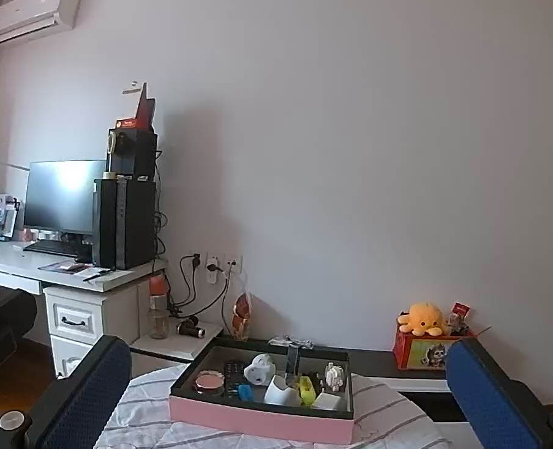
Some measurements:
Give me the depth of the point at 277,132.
About 165 centimeters.
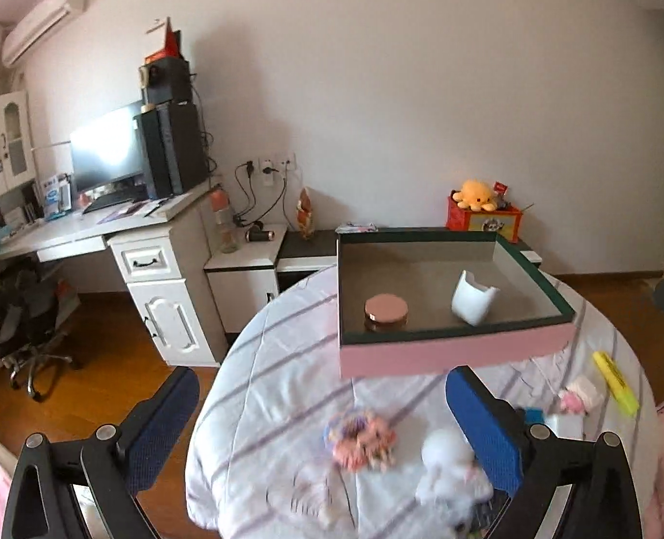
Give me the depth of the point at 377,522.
About 16 centimeters.
